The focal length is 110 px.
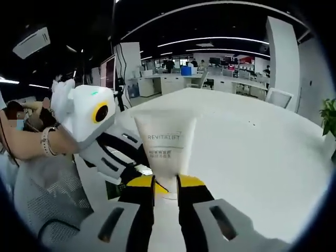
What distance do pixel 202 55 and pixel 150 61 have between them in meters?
2.68

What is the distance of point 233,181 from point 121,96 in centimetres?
84.2

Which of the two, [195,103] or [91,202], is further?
[195,103]

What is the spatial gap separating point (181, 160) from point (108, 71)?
29.53 inches

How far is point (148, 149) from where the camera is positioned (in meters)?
0.11

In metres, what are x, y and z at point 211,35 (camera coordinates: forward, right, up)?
(3.170, 1.858, 3.747)

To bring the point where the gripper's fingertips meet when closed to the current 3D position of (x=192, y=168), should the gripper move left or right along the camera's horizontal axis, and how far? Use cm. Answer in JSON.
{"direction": "right", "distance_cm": 5.2}

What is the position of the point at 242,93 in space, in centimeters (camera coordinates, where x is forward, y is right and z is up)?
(337.7, 292.0, 123.6)

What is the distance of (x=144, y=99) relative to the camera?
3.48m

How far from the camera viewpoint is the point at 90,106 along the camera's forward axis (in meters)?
0.09

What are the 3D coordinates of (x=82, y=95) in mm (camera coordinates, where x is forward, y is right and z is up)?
(91, -92, 33)

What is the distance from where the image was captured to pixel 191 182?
87 millimetres

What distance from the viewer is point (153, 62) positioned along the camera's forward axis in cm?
501.7

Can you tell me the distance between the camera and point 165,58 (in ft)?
16.18

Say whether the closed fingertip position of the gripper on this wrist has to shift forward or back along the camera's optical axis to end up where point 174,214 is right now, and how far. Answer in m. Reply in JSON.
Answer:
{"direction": "forward", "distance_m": 0.029}

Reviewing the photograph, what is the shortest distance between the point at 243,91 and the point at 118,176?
4.83 meters

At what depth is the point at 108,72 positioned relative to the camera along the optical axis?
0.60m

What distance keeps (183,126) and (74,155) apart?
1.490ft

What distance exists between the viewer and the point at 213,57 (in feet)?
13.83

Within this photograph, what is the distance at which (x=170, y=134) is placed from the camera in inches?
3.89

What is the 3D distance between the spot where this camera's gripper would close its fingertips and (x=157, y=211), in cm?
11.8

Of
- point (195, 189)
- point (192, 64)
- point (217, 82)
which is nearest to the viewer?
point (195, 189)

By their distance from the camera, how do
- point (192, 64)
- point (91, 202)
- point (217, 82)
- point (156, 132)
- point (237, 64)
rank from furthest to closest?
point (237, 64) → point (192, 64) → point (217, 82) → point (91, 202) → point (156, 132)

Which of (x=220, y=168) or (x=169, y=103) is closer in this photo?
(x=220, y=168)

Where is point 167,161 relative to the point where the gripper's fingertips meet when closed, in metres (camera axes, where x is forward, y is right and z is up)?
(-0.016, -0.010, 0.018)

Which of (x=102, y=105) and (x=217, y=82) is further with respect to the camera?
(x=217, y=82)

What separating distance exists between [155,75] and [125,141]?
366.3 centimetres
